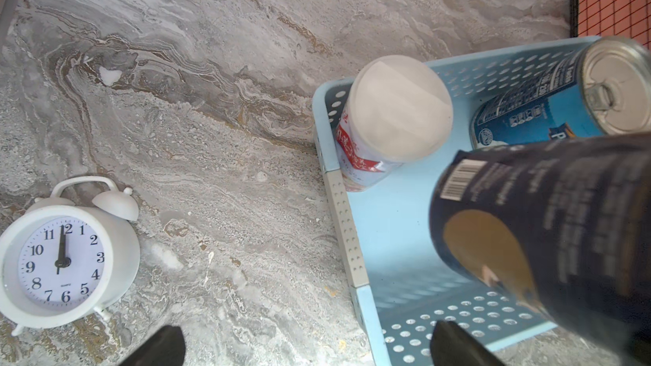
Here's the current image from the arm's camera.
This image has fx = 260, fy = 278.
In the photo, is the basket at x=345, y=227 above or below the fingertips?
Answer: Above.
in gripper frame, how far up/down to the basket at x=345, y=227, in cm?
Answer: Down: 2.3 cm.
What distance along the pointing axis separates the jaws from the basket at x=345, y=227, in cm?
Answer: 9.0 cm.
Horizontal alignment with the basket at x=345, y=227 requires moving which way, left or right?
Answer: Right.
